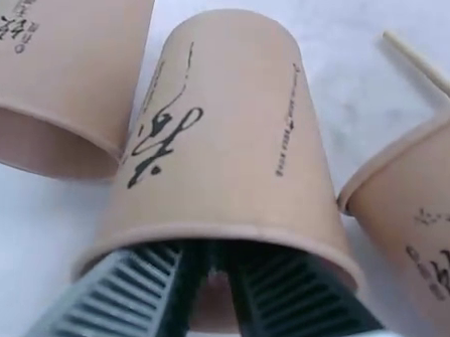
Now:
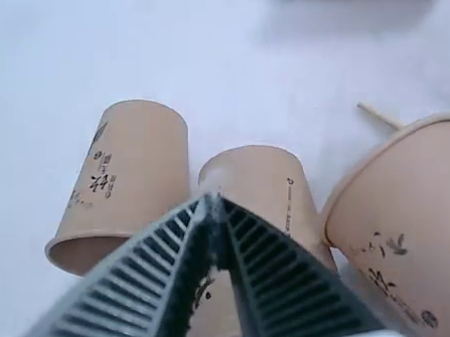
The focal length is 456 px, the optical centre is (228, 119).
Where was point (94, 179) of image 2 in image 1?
[4, 21]
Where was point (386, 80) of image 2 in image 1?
[434, 6]
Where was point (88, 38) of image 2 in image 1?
out of view
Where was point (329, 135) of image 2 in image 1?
[340, 56]
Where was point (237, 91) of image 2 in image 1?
out of view
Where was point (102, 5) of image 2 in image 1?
out of view
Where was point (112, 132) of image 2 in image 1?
out of view
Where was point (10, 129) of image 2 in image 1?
out of view
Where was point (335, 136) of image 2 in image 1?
[347, 59]
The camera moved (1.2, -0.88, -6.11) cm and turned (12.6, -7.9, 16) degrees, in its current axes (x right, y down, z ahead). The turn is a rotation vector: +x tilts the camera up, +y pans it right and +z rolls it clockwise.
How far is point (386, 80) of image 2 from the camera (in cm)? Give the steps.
Same point in image 1: (434, 6)
Lens distortion: small
Without the rotation = (434, 6) rotated by (-12.6, 7.9, -16) degrees = (476, 41)
Disparity in x = 476 − 386 = 90 px
Pixels from centre = 476 − 228 = 248 px
Depth = (focal length × move right − pixels from centre × move ahead) / disparity = (456 × 1.2 − 248 × (-6.11)) / 90 = (547.2 − (-1515.28)) / 90 = 2062.48 / 90 = 22.9 cm
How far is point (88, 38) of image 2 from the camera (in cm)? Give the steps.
Same point in image 1: out of view, so can't triangulate
Depth by eye ≈ 34.5 cm
